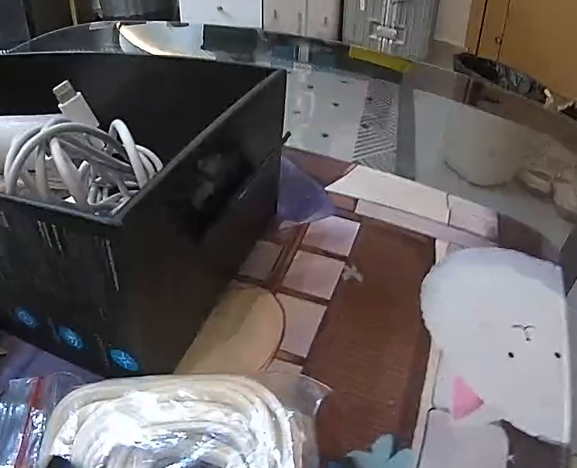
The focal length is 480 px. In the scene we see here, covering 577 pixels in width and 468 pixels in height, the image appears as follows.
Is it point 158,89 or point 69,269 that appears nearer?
point 69,269

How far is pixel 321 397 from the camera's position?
0.513ft

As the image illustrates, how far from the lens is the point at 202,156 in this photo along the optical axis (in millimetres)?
137

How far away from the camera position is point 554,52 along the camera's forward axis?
6.405 feet

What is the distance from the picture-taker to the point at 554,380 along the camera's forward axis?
175mm

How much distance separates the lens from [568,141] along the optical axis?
0.439 metres

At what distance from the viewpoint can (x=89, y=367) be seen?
0.491 feet

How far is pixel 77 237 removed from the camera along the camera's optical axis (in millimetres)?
109

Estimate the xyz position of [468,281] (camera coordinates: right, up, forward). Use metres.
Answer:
(0.085, -0.019, 0.214)

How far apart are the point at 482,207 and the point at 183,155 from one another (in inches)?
7.91

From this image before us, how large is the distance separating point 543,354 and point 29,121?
0.253m

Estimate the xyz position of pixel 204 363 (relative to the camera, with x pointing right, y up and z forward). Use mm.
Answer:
(-29, -46, 162)

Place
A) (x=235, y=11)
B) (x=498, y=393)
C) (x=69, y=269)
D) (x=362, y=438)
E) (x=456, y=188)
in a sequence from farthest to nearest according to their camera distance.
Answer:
(x=235, y=11) > (x=456, y=188) > (x=498, y=393) > (x=362, y=438) > (x=69, y=269)

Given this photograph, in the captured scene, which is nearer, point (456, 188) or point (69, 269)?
point (69, 269)

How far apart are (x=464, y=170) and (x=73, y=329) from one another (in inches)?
11.37

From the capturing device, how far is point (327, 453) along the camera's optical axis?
0.460ft

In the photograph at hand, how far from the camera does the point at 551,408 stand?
0.536 feet

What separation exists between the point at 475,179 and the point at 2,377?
1.025 feet

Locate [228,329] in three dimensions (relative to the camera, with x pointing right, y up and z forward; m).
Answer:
(-0.023, -0.036, 0.176)

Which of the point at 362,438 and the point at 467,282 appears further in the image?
the point at 467,282

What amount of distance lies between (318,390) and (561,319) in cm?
13.4

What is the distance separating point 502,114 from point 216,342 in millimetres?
426

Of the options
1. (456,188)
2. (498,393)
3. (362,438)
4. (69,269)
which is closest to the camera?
(69,269)
